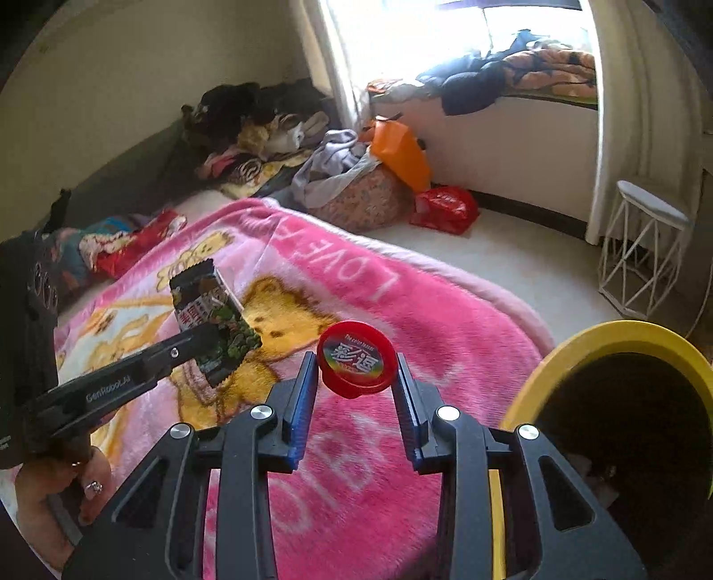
farther target (the spot at 230,126, the spot at 389,325)	spot at 230,126
the spot at 230,126 / the spot at 389,325 distance (cm)	168.6
farther of the spot at 394,429 and the spot at 431,68	spot at 431,68
front-most of the spot at 420,398, the spot at 366,443	spot at 420,398
